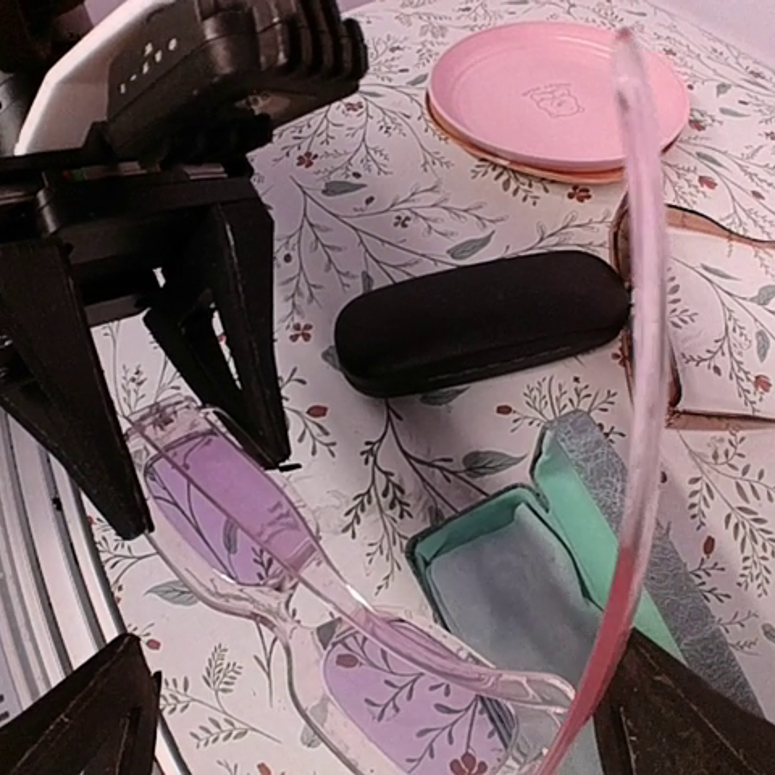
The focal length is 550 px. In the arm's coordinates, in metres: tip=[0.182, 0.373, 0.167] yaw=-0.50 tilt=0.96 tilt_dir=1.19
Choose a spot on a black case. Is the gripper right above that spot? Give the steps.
Black case: at (469, 323)
Where the gripper would land: (435, 664)
Gap right in the image ≈ 0.030 m
Gap up in the image ≈ 0.158 m
Image right, in the arm's axes = (cos(yaw), sin(yaw)) = (cos(-0.50), sin(-0.50)) = (0.878, -0.479)
Image up, in the arm's axes = (-sin(yaw), cos(yaw)) = (0.479, 0.878)
Move = gap right * image right + gap up * image up = 0.030 * (0.878, -0.479) + 0.158 * (0.479, 0.878) = (0.102, 0.124) m
Target = tip + move = (0.182, 0.373) + (0.102, 0.124) = (0.284, 0.497) m
Length of the move = sqrt(0.102^2 + 0.124^2) = 0.161 m
Lined up (within 0.02 m)? 0.161 >= 0.02, so no
